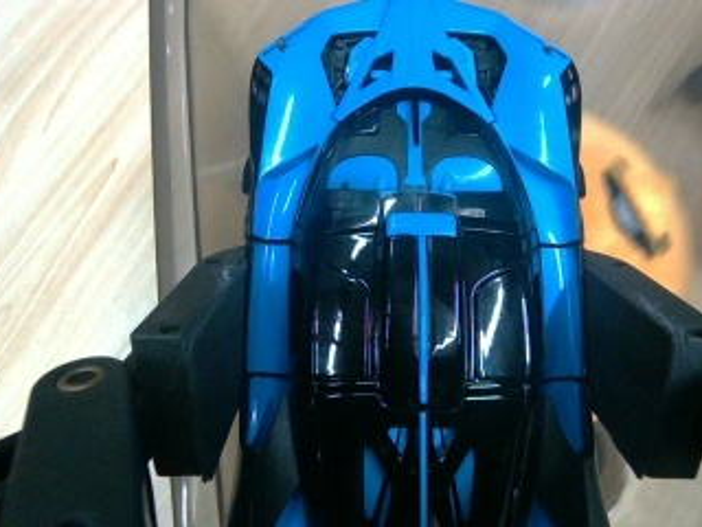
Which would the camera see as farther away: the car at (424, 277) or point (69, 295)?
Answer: Of the car at (424, 277) and point (69, 295), the one with the larger depth is point (69, 295).
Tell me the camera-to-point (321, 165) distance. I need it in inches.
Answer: The camera sees point (321, 165) at a depth of 3.5 inches.
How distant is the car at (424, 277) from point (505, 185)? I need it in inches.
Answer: The real-world distance between point (505, 185) and the car at (424, 277) is approximately 0.9 inches.
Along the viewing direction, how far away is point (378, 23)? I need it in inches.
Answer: The distance from the camera to point (378, 23) is 3.8 inches.
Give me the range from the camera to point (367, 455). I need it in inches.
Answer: Seen from the camera, point (367, 455) lies at a depth of 3.1 inches.
